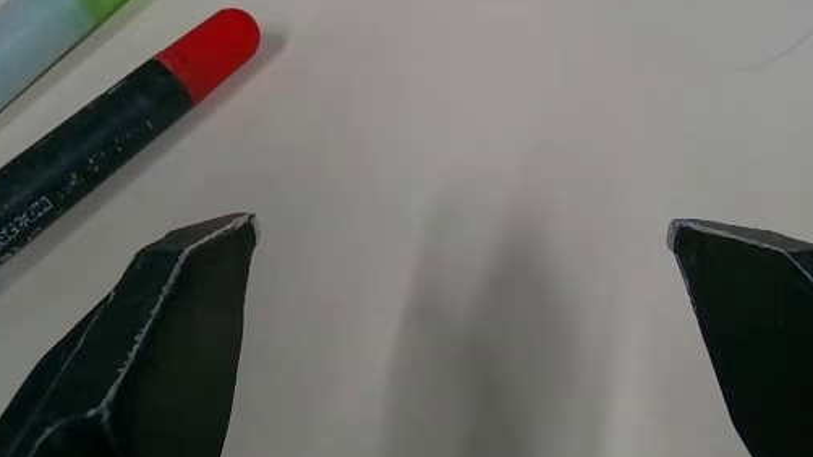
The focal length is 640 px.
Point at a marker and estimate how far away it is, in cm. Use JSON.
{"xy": [70, 174], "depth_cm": 17.1}
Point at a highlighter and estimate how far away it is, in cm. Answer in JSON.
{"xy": [20, 52], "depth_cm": 20.4}
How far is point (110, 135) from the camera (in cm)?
17.7
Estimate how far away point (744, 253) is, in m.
0.084
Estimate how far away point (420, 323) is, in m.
0.143
